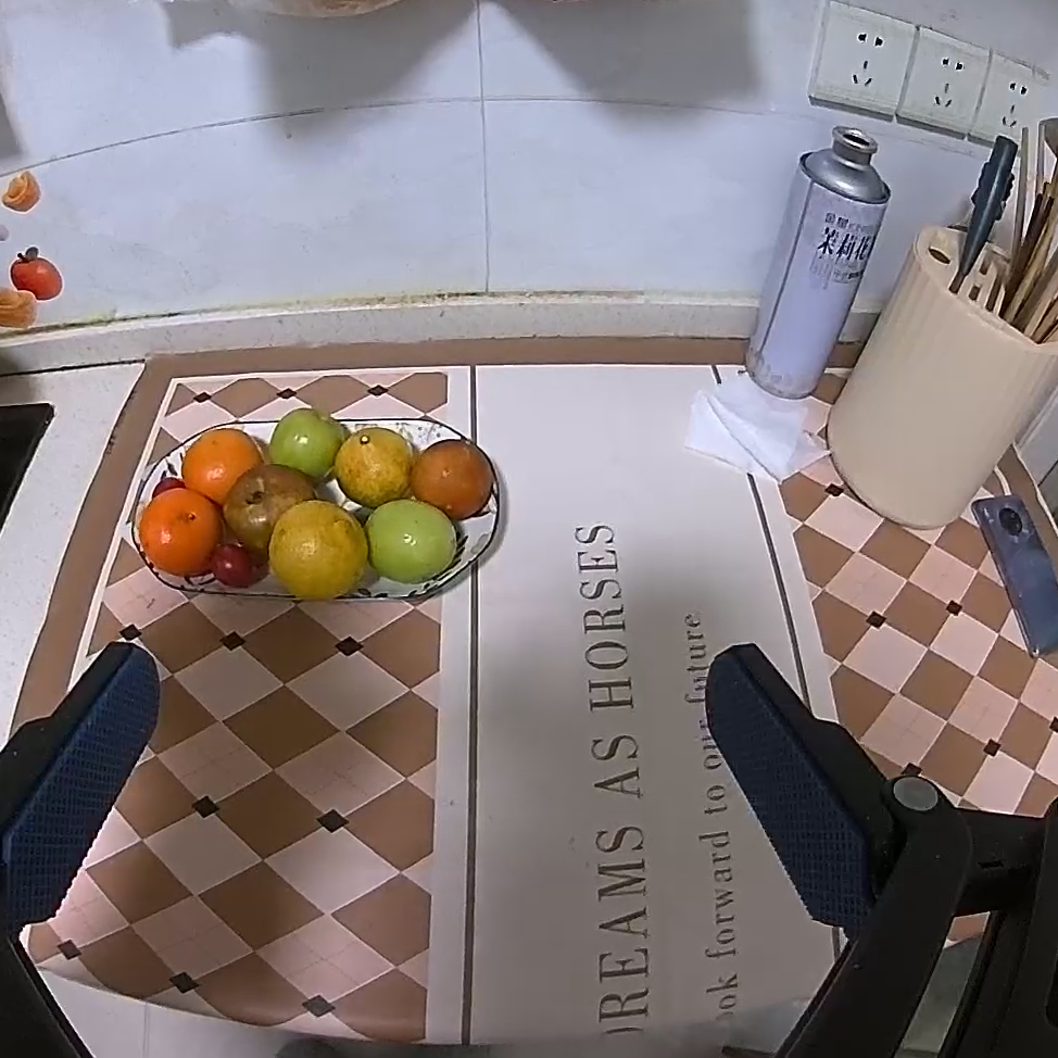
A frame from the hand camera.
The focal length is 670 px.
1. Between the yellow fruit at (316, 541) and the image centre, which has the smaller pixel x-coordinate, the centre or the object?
The object
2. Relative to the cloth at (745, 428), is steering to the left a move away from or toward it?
Away from
